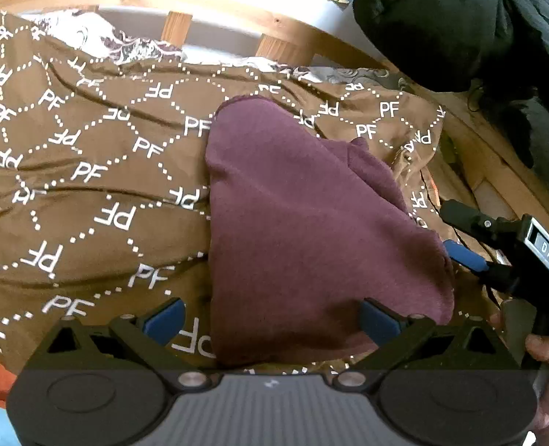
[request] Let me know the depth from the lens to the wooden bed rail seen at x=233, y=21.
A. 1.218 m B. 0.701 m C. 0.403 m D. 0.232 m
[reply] C
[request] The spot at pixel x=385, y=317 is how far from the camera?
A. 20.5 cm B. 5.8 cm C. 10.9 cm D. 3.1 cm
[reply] C
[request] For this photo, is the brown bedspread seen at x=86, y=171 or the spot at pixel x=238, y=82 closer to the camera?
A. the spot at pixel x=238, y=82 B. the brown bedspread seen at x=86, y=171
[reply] B
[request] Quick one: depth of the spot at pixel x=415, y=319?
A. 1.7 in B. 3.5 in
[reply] B
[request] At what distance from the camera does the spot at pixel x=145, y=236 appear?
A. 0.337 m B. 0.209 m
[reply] B
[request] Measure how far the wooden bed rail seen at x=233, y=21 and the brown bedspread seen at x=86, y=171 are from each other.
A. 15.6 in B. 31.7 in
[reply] A
